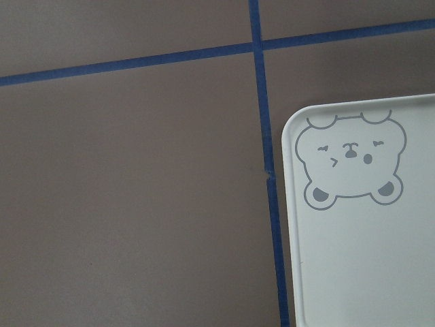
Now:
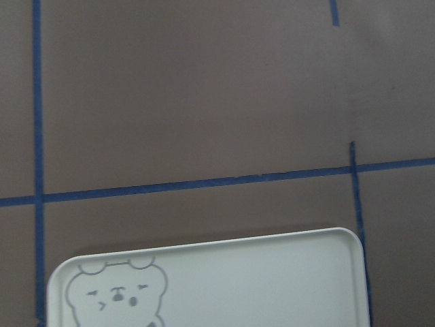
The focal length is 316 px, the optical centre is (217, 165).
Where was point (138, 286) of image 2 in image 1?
[373, 142]
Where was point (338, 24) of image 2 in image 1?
out of view
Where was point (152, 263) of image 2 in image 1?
[388, 118]
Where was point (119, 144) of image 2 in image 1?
out of view
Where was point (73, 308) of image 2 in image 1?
[302, 164]
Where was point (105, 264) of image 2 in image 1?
[335, 118]
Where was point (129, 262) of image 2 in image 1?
[362, 116]
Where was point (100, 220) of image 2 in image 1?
[327, 68]
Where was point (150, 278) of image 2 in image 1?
[386, 135]
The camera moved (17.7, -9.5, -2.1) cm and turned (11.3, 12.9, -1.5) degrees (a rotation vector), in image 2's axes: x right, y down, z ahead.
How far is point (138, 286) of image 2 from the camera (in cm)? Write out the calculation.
Same point in image 1: (373, 142)
Lens distortion: small
Corrected for the turn = (373, 142) rotated by (-11.3, -12.9, 1.5) degrees = (292, 207)
Disparity in x = 292 - 138 = 154 px
Pixels from centre = 292 - 217 = 75 px
Depth = (focal length * move right - pixels from centre * move ahead) / disparity = (316 * 17.7 - 75 * (-2.1)) / 154 = (5593.2 - (-157.5)) / 154 = 5750.7 / 154 = 37.3 cm
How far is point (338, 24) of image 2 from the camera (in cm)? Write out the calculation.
Same point in image 1: out of view, so can't triangulate
Estimated depth: about 45.7 cm
